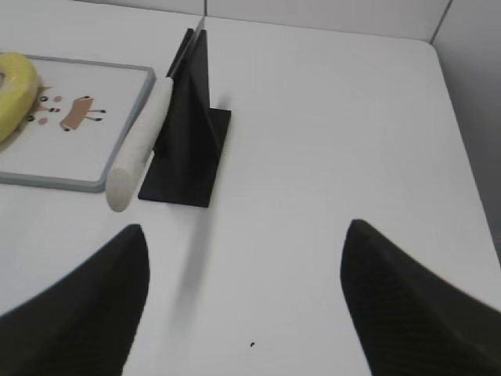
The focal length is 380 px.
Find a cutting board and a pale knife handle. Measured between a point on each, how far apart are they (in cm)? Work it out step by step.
Cutting board: pixel (65, 145), depth ≈ 45.7 cm
Pale knife handle: pixel (126, 171), depth ≈ 26.3 cm
Difference across the image ≈ 13.9 cm
Depth difference = 45.7 − 26.3 = 19.4 cm
Straight-line distance = √(difference across the image² + depth difference²) = √(13.9² + 19.4²) = 23.9 cm
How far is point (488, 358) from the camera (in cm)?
6.0
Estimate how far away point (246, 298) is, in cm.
35.6
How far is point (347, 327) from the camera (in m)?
0.344
